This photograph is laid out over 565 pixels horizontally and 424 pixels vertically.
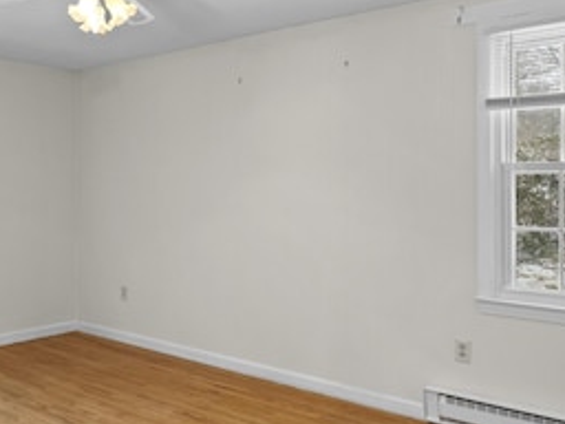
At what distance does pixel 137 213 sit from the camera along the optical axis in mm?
5523

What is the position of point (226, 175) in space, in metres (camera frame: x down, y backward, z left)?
(-0.28, -4.94, 0.45)

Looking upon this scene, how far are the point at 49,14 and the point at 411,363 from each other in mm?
3148

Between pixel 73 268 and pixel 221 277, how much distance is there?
5.94 ft

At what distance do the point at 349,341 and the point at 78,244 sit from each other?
2.92 m

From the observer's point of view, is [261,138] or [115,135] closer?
[261,138]

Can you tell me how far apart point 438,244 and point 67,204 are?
3504 mm

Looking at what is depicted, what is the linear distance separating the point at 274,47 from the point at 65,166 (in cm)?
246

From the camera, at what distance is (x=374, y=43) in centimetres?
419

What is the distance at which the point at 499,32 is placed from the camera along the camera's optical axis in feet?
12.4

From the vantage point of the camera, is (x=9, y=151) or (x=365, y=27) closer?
(x=365, y=27)

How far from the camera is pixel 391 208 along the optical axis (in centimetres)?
416

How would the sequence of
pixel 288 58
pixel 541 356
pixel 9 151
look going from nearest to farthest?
pixel 541 356, pixel 288 58, pixel 9 151

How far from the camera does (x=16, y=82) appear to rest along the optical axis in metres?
5.38

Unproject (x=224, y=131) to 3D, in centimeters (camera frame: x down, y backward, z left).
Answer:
(-62, -494, 47)

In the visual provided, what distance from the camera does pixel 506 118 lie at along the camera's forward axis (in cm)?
381

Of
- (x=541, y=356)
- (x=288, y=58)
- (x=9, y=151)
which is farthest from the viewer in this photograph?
(x=9, y=151)

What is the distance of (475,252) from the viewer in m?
3.88

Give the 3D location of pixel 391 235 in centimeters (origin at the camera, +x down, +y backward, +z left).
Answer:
(14, -417, -65)

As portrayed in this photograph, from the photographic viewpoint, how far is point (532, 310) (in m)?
3.71

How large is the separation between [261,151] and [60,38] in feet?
5.65

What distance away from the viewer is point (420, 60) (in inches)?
159

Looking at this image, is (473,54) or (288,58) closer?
(473,54)
